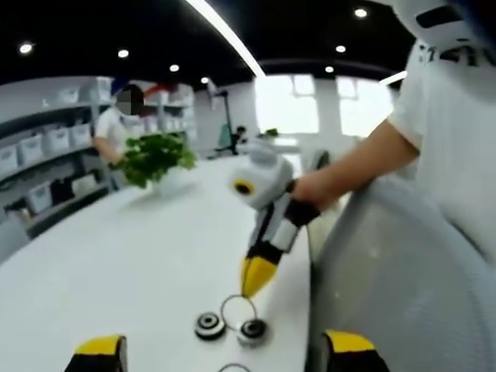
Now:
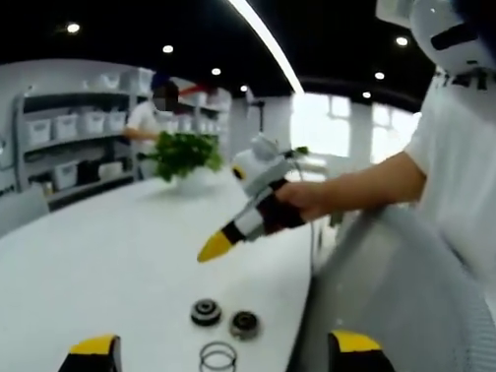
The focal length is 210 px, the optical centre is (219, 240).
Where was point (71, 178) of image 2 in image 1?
[46, 200]
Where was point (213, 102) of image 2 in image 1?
[175, 99]
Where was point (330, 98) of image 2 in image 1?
[292, 78]
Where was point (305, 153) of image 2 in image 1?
[275, 135]
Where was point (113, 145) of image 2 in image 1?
[82, 159]
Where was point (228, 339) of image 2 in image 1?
[238, 350]
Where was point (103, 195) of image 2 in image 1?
[81, 212]
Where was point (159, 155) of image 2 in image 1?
[131, 163]
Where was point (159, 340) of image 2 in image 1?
[168, 364]
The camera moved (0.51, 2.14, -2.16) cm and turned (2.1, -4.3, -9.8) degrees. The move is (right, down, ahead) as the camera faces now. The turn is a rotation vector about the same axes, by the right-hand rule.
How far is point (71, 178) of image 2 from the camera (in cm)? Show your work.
In image 1: (46, 200)
Lens distortion: too large to triangulate
Estimated depth ≈ 185.3 cm
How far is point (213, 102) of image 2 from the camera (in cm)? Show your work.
In image 1: (175, 99)
Lens distortion: too large to triangulate
Estimated depth ≈ 362.0 cm
